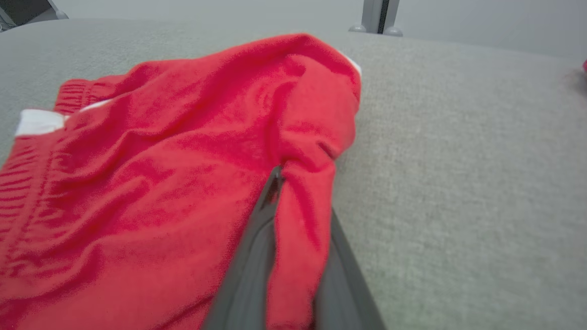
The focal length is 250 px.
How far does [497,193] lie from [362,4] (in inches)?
19.09

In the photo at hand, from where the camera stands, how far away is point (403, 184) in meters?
0.124

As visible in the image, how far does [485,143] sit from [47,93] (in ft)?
1.101

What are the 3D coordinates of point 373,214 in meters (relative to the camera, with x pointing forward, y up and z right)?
(0.115, -0.023, 0.037)

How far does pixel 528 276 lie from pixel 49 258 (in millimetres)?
194

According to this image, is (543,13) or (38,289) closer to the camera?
(38,289)

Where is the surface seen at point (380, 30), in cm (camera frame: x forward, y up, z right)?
(50.7, 28.3, 18.3)

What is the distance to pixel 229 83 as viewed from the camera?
128 mm

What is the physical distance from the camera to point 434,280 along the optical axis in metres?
0.097

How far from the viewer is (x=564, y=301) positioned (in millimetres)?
88

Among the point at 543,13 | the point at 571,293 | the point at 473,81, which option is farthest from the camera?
the point at 543,13

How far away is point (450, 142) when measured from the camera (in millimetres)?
139

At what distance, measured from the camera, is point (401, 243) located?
10.6 cm

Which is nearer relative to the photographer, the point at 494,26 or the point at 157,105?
the point at 157,105

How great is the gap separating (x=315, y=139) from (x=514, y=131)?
0.131m

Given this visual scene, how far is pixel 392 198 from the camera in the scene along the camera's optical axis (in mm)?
120

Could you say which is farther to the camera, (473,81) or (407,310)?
(473,81)

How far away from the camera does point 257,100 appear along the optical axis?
0.412ft

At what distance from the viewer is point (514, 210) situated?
0.111 meters

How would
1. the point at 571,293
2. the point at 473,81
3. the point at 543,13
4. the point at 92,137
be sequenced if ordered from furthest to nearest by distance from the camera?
1. the point at 543,13
2. the point at 473,81
3. the point at 92,137
4. the point at 571,293

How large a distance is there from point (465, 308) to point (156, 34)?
358mm

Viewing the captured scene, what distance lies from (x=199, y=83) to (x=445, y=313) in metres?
0.146

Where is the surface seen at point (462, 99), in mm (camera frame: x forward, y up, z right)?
(164, 45, 115)
